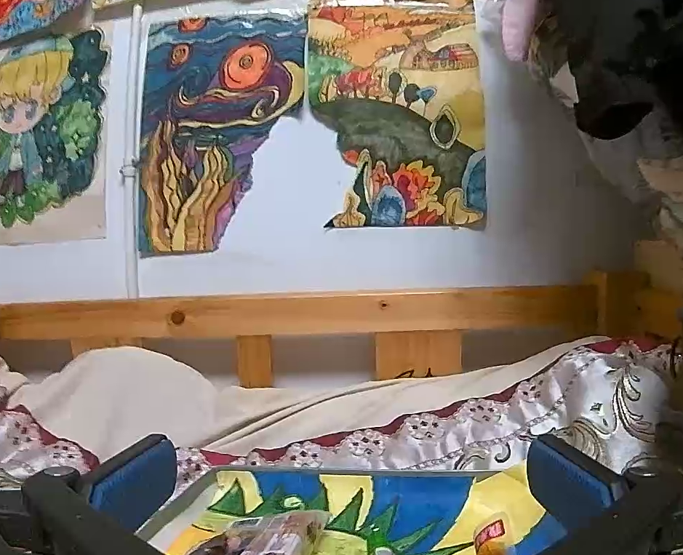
Q: How far is the painted board near [419, 498] away from the point at [417, 171]? Answer in centimetres. Answer in a sentence.
A: The painted board near [419, 498] and the point at [417, 171] are 47.3 cm apart.
Q: The painted board near [419, 498] and the point at [260, 54]: which one is nearer to the camera? Answer in a sentence.
A: Comparing the painted board near [419, 498] with the point at [260, 54], the nearer to the camera is the painted board near [419, 498].
Q: In this picture, how far from the camera is the point at [130, 55]? Answer in centimetres. Answer in a sentence.
A: The point at [130, 55] lies at roughly 76.9 cm from the camera.
Q: How far off is the point at [446, 134] from whoever took this picture? Answer in centimetres. Answer in a sentence.
A: The camera is separated from the point at [446, 134] by 77.1 cm.
Q: In this picture, how far from the camera is the point at [584, 156]? Answer in centimetres. Answer in a sentence.
A: The point at [584, 156] has a depth from the camera of 76.1 cm.
Q: What depth would a depth sensor at the camera report for the point at [462, 183]? Answer in centimetres. Answer in a sentence.
A: Along the camera's viewing axis, the point at [462, 183] is 77.6 cm out.
Q: At what distance from the camera does the point at [472, 28] appear? Answer in centimetres. Answer in a sentence.
A: The z-distance from the camera to the point at [472, 28] is 75.8 cm.
Q: How much is the distance from the point at [584, 156] to the point at [446, 134]? Answer in centimetres. Answer in a sentence.
A: The point at [584, 156] and the point at [446, 134] sit about 21.8 cm from each other.
